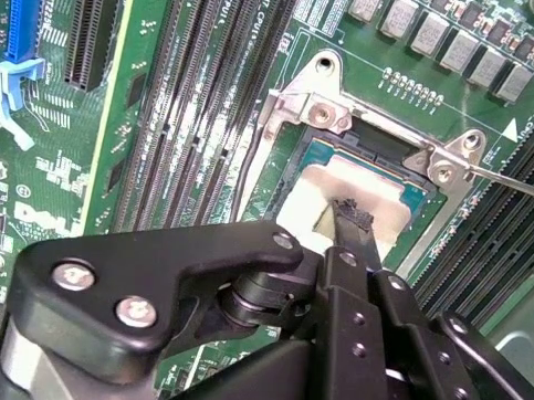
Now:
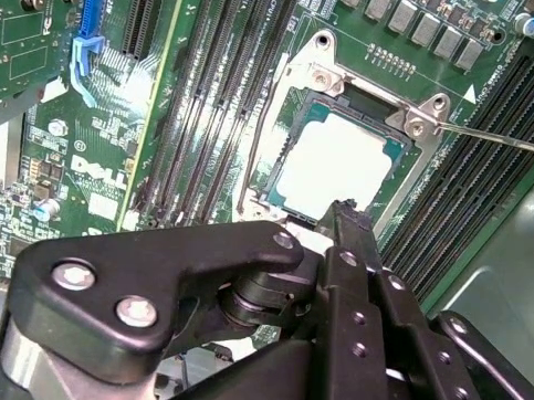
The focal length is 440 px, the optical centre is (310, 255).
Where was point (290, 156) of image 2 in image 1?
[284, 205]
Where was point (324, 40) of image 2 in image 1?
[327, 63]
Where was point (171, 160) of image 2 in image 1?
[137, 209]
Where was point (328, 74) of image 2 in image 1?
[332, 107]
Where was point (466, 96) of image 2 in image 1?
[505, 133]
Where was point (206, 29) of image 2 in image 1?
[174, 49]
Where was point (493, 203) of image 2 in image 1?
[533, 260]
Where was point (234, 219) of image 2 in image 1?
hidden
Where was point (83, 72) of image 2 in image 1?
[14, 105]
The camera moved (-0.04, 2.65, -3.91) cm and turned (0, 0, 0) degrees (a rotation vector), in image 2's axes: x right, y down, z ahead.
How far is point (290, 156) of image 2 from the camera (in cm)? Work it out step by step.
Same point in image 1: (284, 205)
Lens distortion: small
With the camera's turn undone = (284, 205) rotated by (0, 0, 0) degrees = (284, 205)
Shift in y = 205 − 156 = 49 px
Pixels from centre = 205 − 255 = -50 px
Depth = (focal length × move down − pixels from centre × move ahead) / shift = (440 × 2.65 − (-50) × (-3.91)) / 49 = (1166 − 195.5) / 49 = 970.5 / 49 = 19.8 cm
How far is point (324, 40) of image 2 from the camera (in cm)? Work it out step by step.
Same point in image 1: (327, 63)
Lens distortion: small
With the camera's turn undone = (327, 63) rotated by (0, 0, 0) degrees = (327, 63)
Shift in y = 63 − 40 = 23 px
Pixels from centre = 63 − 255 = -192 px
Depth = (focal length × move down − pixels from centre × move ahead) / shift = (440 × 2.65 − (-192) × (-3.91)) / 23 = (1166 − 750.72) / 23 = 415.28 / 23 = 18.1 cm
